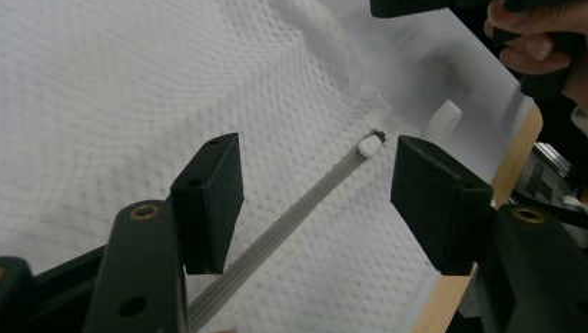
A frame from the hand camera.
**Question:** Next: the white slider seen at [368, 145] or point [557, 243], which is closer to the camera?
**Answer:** point [557, 243]

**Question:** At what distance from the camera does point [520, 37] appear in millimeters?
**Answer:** 195 mm

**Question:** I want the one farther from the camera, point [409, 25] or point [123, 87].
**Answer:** point [409, 25]

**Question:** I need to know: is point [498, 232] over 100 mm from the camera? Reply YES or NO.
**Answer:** NO

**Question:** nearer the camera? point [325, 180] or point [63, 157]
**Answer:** point [63, 157]

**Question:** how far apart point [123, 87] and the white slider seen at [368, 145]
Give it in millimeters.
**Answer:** 142 mm

